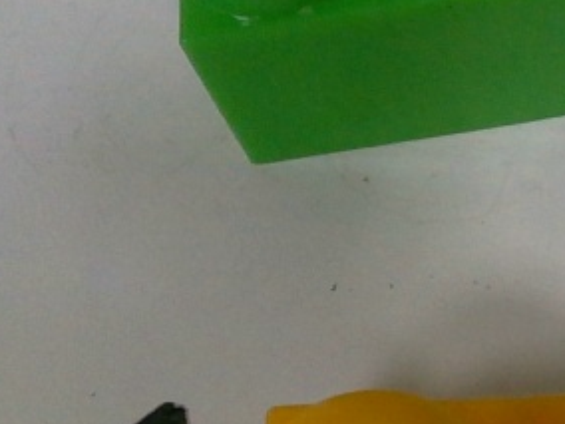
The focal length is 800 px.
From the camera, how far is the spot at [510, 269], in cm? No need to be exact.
13 cm
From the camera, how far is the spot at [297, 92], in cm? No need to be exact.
13 cm
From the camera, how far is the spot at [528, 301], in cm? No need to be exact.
13 cm
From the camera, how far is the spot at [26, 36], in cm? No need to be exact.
19 cm
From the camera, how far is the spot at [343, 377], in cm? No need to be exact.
13 cm
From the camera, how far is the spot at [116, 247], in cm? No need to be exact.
16 cm
